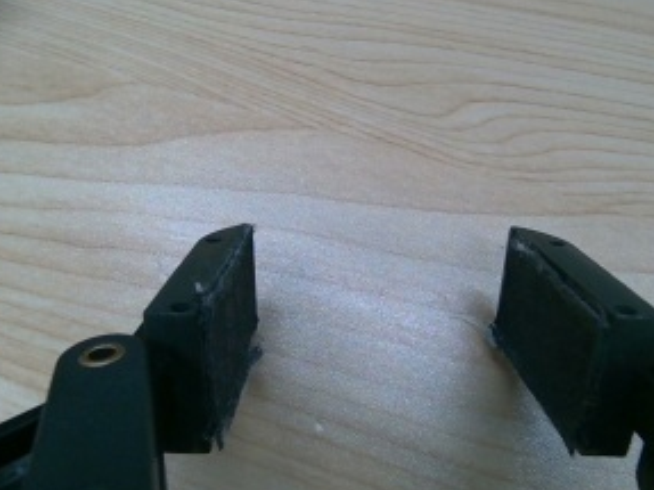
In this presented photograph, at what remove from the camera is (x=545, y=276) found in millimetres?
78

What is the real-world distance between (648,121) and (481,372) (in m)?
0.090

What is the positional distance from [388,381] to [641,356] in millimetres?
47

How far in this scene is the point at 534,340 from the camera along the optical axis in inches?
3.19

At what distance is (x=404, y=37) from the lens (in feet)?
0.504

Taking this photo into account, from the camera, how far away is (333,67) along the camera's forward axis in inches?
5.80

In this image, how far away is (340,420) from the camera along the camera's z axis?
0.096 meters

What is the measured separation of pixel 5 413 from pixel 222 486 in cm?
4.6

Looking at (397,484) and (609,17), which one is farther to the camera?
(609,17)

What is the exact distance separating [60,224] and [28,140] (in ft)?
0.103

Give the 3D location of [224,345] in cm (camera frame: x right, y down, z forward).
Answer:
(-1.5, 1.5, 7.5)

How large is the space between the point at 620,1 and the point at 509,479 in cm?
15.7

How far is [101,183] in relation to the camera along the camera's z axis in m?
0.127

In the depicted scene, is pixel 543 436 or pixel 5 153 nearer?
pixel 543 436

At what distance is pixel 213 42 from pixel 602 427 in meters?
0.144

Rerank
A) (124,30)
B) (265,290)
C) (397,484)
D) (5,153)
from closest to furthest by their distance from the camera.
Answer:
1. (397,484)
2. (265,290)
3. (5,153)
4. (124,30)

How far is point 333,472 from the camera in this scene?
9.2 cm

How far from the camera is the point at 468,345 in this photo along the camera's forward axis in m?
0.103

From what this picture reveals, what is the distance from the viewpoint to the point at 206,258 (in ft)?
0.260

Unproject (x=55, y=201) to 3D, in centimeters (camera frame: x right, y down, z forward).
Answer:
(-6.7, -1.1, 12.4)

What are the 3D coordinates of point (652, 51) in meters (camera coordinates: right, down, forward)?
(0.100, -0.060, 0.149)

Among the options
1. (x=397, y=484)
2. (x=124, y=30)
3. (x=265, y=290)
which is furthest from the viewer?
(x=124, y=30)
